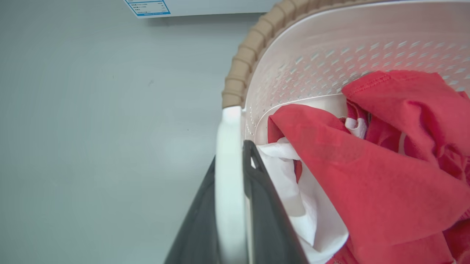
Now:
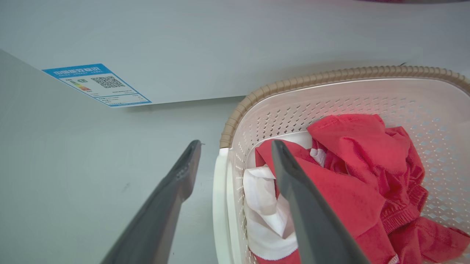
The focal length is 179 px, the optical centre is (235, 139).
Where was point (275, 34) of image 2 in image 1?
out of view
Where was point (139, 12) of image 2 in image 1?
out of view
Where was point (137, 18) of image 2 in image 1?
out of view
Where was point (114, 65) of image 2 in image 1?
out of view
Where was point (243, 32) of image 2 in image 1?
out of view
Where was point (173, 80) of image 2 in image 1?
out of view
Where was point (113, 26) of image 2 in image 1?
out of view
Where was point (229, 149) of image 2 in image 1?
moved
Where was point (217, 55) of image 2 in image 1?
out of view
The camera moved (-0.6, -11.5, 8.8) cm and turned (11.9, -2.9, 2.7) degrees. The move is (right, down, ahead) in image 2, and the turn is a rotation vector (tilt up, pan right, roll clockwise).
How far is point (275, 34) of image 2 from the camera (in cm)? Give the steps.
Same point in image 1: out of view, so can't triangulate
Estimated depth ≈ 17.0 cm
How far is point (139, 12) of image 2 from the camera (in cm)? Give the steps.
Same point in image 1: out of view, so can't triangulate
Estimated depth ≈ 13.2 cm
